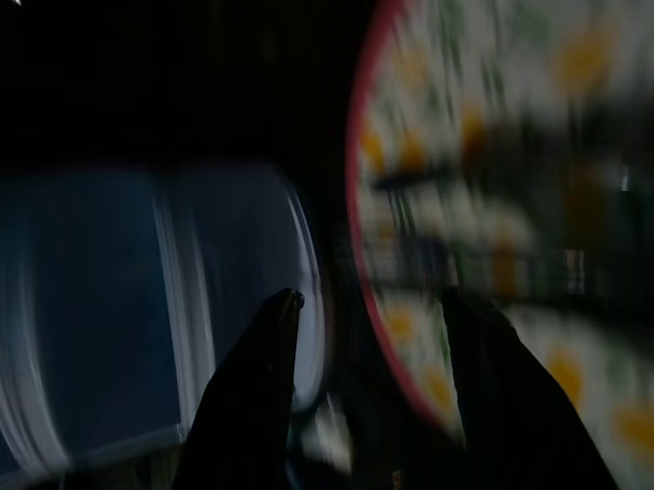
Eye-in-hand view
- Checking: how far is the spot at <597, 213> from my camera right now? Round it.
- approx. 12 centimeters
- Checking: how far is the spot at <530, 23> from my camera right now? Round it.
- approx. 12 centimeters
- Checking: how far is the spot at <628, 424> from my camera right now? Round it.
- approx. 11 centimeters
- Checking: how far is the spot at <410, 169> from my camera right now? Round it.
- approx. 18 centimeters
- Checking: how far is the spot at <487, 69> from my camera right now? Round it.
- approx. 14 centimeters
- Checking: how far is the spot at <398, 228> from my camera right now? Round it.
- approx. 20 centimeters
